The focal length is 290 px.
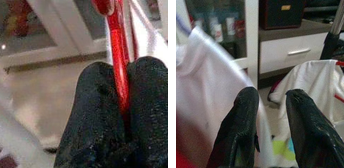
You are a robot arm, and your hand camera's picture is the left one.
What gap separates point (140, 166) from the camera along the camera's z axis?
61mm

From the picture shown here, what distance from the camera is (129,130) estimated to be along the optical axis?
7.0 cm

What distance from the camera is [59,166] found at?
0.064 m

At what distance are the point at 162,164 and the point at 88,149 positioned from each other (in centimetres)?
1.5

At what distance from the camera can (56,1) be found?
2.889 ft

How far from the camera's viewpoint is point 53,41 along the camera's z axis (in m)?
1.076

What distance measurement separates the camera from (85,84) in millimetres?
80

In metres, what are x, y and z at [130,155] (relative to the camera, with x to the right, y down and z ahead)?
(0.010, 0.015, 0.062)

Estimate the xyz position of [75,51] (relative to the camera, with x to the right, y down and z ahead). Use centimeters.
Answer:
(-3.1, -12.5, 110.7)

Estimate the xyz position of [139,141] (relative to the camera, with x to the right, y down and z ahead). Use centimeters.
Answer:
(1.2, 1.2, 6.2)

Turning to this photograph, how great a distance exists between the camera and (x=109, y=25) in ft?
0.278

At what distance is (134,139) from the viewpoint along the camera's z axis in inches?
2.54

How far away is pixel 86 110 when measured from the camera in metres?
0.069
